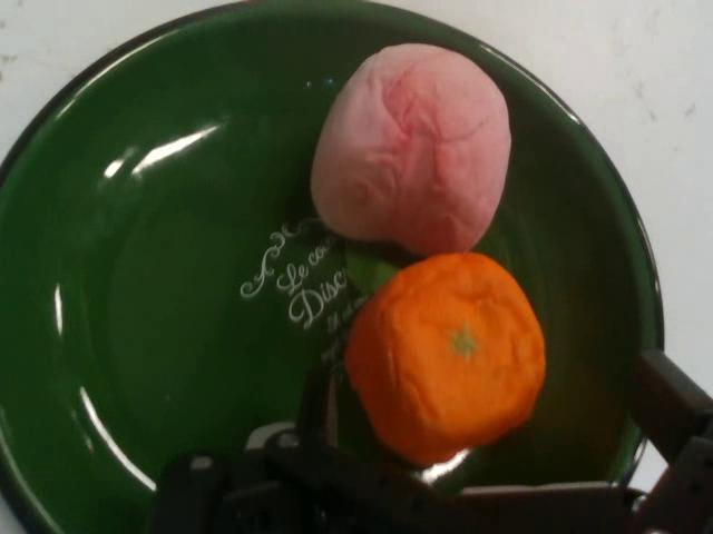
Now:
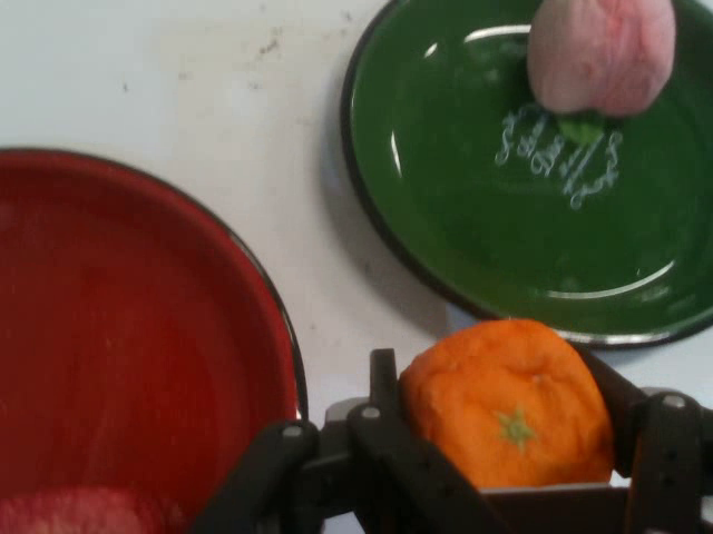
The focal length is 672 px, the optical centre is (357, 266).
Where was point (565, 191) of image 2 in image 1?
[326, 356]
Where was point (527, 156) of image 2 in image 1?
[289, 292]
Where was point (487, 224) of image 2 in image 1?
[193, 388]
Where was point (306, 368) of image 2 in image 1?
out of view
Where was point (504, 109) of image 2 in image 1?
[276, 220]
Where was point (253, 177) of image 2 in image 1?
out of view
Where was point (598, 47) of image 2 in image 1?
[375, 164]
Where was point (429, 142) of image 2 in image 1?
[150, 251]
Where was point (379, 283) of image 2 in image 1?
out of view
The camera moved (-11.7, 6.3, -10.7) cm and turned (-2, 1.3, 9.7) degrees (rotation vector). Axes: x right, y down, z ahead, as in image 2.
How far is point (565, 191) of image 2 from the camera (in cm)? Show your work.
In image 1: (326, 356)
Lens distortion: small
Corrected for the turn = (326, 356) rotated by (2, -1.3, -9.7) degrees = (325, 338)
Disparity in x = 325 - 565 = -240 px
Pixels from centre = 325 - 357 = -32 px
Depth = (focal length * move right - pixels from centre * move ahead) / disparity = (672 * (-11.7) - (-32) * (-10.7)) / (-240) = (-7862.4 - 342.4) / (-240) = -8204.8 / (-240) = 34.2 cm
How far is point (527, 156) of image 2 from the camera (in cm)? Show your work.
In image 1: (289, 292)
Lens distortion: small
Corrected for the turn = (289, 292) rotated by (2, -1.3, -9.7) degrees = (277, 281)
Disparity in x = 277 - 527 = -250 px
Pixels from centre = 277 - 357 = -80 px
Depth = (focal length * move right - pixels from centre * move ahead) / disparity = (672 * (-11.7) - (-80) * (-10.7)) / (-250) = (-7862.4 - 856) / (-250) = -8718.4 / (-250) = 34.9 cm
